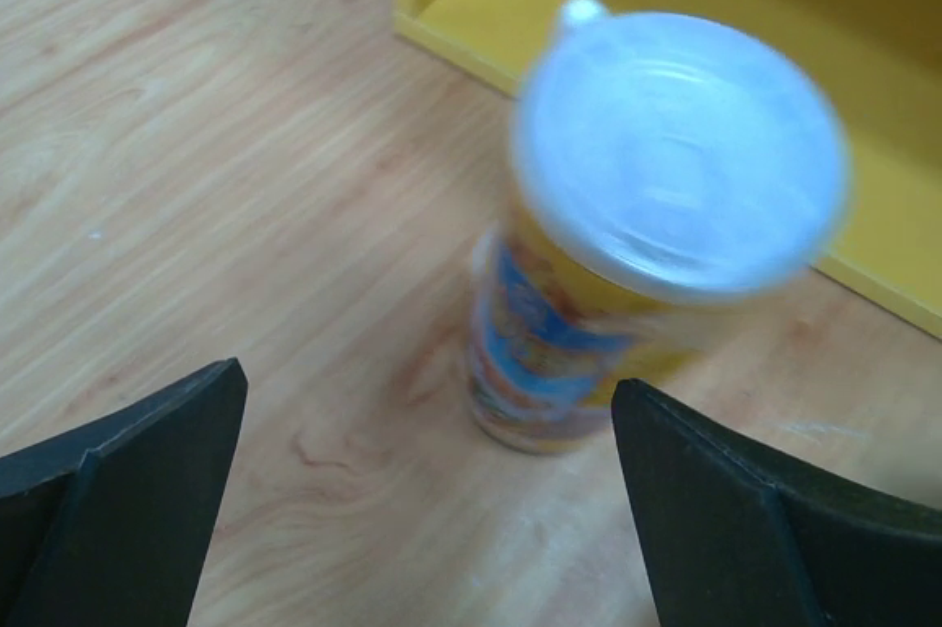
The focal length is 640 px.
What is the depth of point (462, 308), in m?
0.262
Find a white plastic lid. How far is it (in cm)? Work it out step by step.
Location: (683, 157)
Opposite edges: (519, 105), (842, 212)
Size in the image = √((842 − 519)² + (212 − 105)²) = 340 px
Physical size ≈ 6.4 cm
Depth = focal length × physical size / size in the image = 640 × 6.4 / 340 = 12.0 cm
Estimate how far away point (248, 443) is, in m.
0.233
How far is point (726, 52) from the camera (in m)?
0.129
